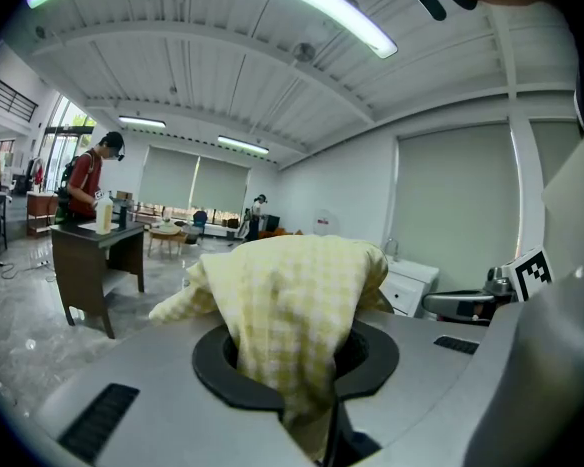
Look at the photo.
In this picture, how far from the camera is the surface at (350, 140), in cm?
Approx. 243 cm
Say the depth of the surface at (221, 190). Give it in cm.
Approx. 406 cm
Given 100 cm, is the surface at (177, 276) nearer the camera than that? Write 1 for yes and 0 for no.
0
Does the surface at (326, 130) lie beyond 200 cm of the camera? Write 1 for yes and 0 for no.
1
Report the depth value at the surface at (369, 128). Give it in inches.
Approx. 77 in
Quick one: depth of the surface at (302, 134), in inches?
Approx. 113 in
